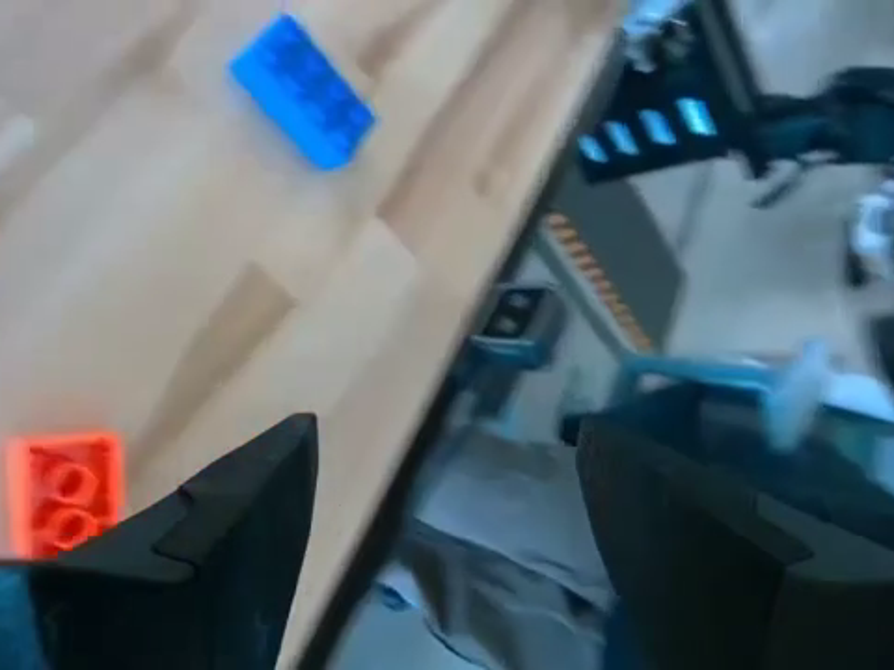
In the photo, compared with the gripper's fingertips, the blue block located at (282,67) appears higher.
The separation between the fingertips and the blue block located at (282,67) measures 23.0 centimeters.
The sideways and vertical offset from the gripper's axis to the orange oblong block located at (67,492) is 13.3 centimeters left and 7.1 centimeters down.
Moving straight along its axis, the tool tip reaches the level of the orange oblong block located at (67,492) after 8.9 centimeters.
